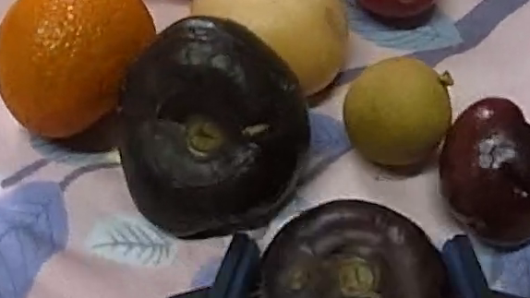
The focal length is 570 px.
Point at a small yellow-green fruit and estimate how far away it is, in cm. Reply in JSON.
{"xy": [396, 112], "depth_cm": 12.7}
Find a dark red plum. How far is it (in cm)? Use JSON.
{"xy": [505, 168], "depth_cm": 11.9}
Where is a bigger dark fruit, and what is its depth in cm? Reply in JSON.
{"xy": [216, 137], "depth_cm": 11.7}
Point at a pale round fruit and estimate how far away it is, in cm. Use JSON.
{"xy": [273, 19], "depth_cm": 13.5}
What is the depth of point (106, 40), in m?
0.12
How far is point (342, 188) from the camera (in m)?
0.14
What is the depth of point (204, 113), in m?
0.12
